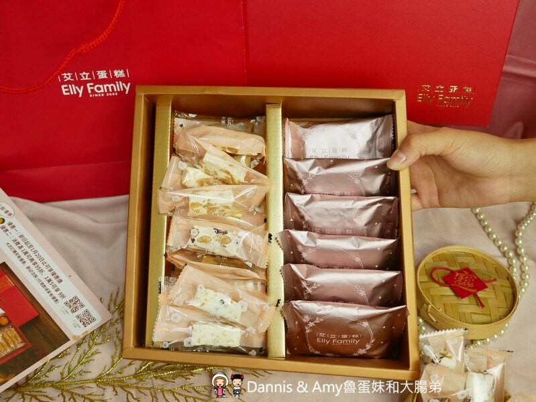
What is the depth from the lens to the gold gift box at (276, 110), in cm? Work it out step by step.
Opposite edges: (127, 233), (413, 233)
Actual size across the line of sight ≈ 25.6 cm
Size in the image = 413 - 127 = 286 px
Focal length ≈ 590 px
Depth = focal length * actual size / size in the image = 590 * 25.6 / 286 = 52.8 cm
